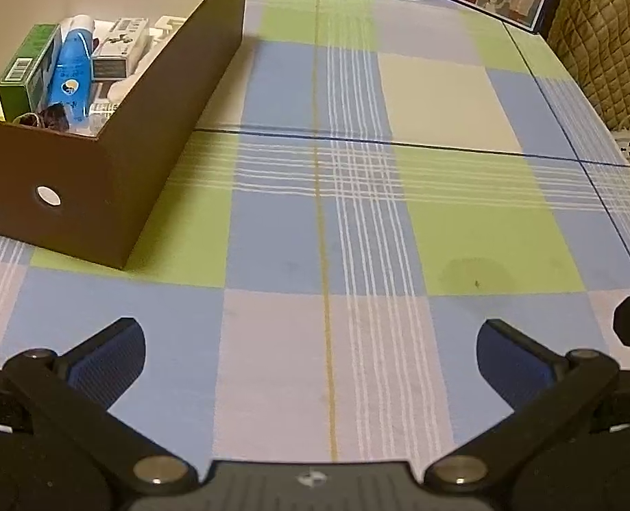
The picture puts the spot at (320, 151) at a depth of 17.3 inches.
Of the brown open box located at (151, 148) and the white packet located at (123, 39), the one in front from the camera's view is the brown open box.
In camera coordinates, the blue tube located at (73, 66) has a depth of 16.8 inches.
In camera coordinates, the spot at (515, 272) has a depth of 15.0 inches.
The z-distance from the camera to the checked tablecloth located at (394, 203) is 16.2 inches.
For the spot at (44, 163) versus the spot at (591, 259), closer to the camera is the spot at (44, 163).
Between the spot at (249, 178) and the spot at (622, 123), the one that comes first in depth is the spot at (249, 178).
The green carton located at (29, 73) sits 14.4 inches from the camera.
